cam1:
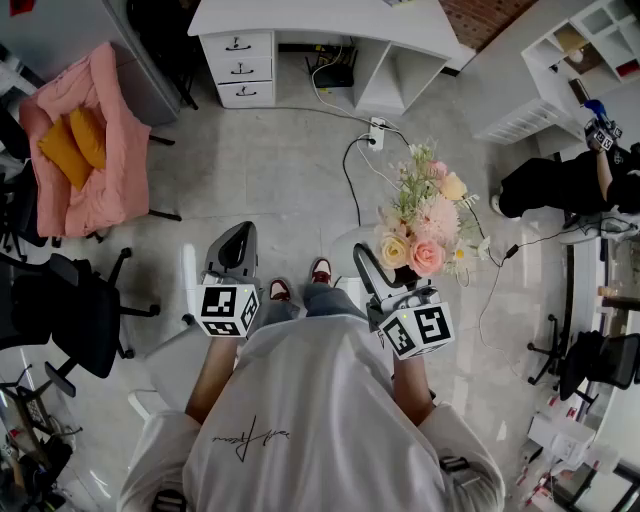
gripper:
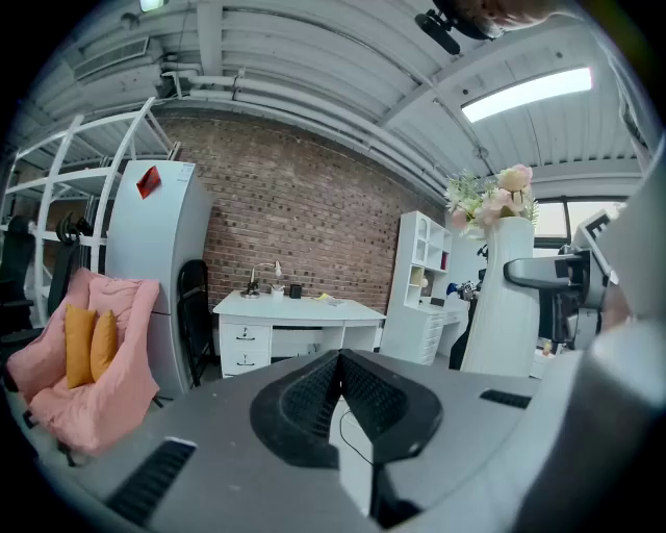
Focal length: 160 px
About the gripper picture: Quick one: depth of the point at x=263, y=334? Around 90 centimeters.
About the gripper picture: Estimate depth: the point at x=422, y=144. Around 162 centimeters.
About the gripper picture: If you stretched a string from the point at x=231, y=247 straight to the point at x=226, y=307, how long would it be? Around 64 centimeters.
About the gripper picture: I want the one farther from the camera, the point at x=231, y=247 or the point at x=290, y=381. The point at x=231, y=247.
